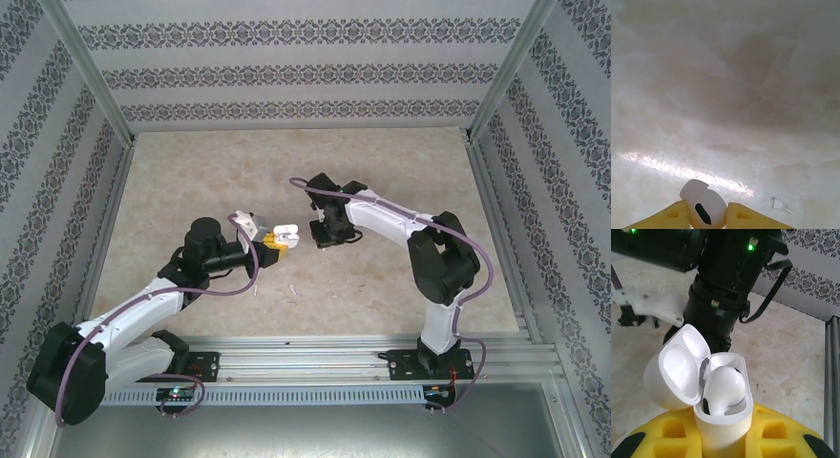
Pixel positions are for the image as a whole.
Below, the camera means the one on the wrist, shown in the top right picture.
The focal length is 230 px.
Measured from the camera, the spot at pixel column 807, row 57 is 12cm away.
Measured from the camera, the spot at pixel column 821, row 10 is 12cm away.
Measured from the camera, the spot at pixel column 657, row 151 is 14cm away.
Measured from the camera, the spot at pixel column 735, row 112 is 13cm away.
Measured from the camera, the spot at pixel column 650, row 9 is 12cm away.
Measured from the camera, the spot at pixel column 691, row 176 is 14cm away.
